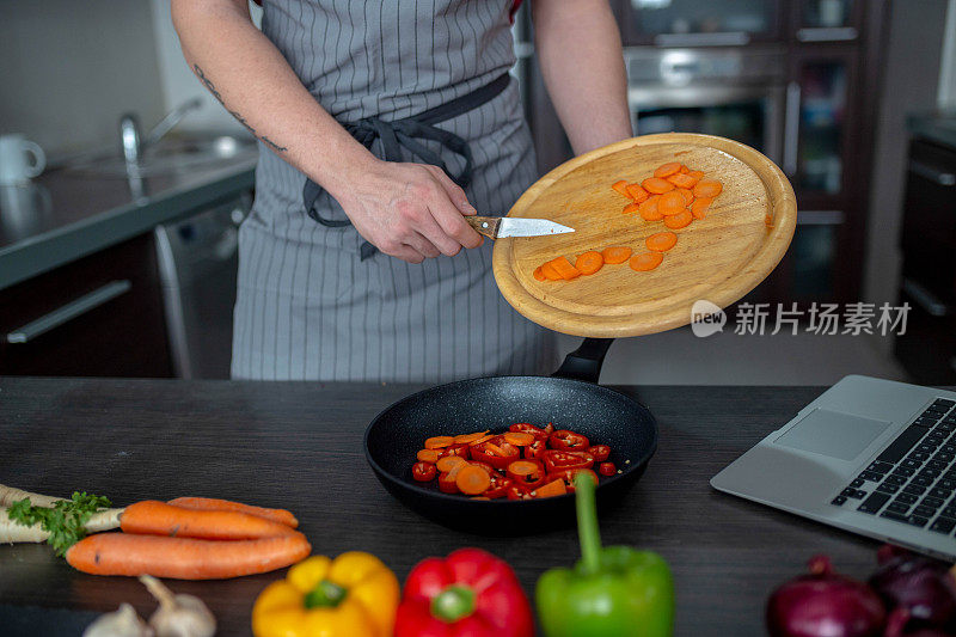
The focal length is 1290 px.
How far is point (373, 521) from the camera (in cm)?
104.2
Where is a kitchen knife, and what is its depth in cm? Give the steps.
Pixel: (514, 226)
Opposite edges: (465, 220), (574, 230)
Size in pixels = √((574 − 465)² + (230 − 220)²) = 109 px
Physical size ≈ 10.4 cm
Depth = focal length × physical size / size in pixels = 1290 × 10.4 / 109 = 123.1 cm
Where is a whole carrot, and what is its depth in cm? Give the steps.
Pixel: (184, 555)
Opposite edges: (67, 557), (311, 550)
Size in pixels = √((311 − 67)² + (557 − 550)²) = 244 px
Physical size ≈ 18.4 cm
Depth = focal length × physical size / size in pixels = 1290 × 18.4 / 244 = 97.3 cm
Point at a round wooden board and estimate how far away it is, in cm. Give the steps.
Pixel: (602, 224)
Opposite edges: (495, 279), (794, 197)
Size in pixels = √((794 − 495)² + (279 − 197)²) = 310 px
Physical size ≈ 28.9 cm
Depth = focal length × physical size / size in pixels = 1290 × 28.9 / 310 = 120.3 cm
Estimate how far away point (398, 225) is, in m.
1.203
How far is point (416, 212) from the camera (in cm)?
118.9
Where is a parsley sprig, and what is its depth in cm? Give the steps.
Pixel: (60, 518)
Opposite edges: (11, 519), (109, 506)
Size in pixels = √((109 − 11)² + (519 − 506)²) = 99 px
Physical size ≈ 7.6 cm
Depth = focal length × physical size / size in pixels = 1290 × 7.6 / 99 = 99.0 cm
